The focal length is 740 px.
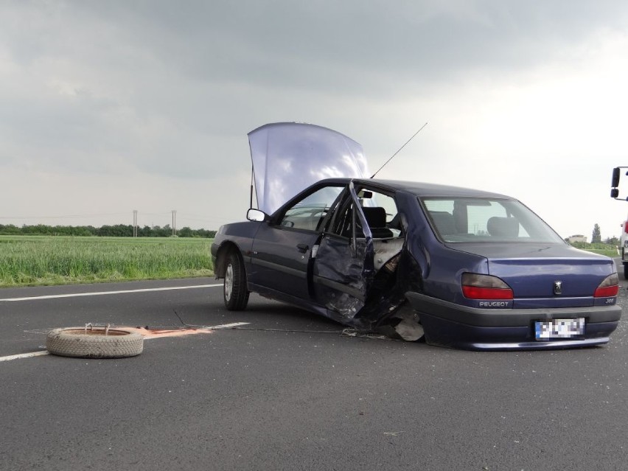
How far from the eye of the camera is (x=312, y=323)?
27.0 ft

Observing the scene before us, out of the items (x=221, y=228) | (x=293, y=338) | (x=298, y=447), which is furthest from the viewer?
(x=221, y=228)

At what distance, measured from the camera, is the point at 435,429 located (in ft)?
13.5

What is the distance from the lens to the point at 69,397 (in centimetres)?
462

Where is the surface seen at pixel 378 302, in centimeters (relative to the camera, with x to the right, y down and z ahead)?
(62, 64, 707)

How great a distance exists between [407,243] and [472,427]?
2.85 metres

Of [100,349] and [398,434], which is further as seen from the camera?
[100,349]

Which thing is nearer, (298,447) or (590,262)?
(298,447)

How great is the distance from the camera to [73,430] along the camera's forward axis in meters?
3.95

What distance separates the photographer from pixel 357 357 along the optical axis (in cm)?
623

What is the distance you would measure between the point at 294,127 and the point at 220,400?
7581mm

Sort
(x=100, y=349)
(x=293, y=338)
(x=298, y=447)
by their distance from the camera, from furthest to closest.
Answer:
(x=293, y=338) > (x=100, y=349) > (x=298, y=447)

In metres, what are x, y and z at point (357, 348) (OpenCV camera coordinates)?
(0.40, 1.02, 6.66)

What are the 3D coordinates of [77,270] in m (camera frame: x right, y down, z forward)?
(-5.31, 0.78, 16.58)

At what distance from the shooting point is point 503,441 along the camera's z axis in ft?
12.9

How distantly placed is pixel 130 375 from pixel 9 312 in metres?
4.56

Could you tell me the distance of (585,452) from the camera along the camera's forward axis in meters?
3.78

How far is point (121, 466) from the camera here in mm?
3408

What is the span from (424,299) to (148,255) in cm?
1446

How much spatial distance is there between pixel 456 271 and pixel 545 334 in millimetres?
972

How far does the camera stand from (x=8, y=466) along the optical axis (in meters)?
3.37

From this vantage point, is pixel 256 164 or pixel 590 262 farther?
pixel 256 164

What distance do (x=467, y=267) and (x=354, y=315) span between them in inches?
54.1
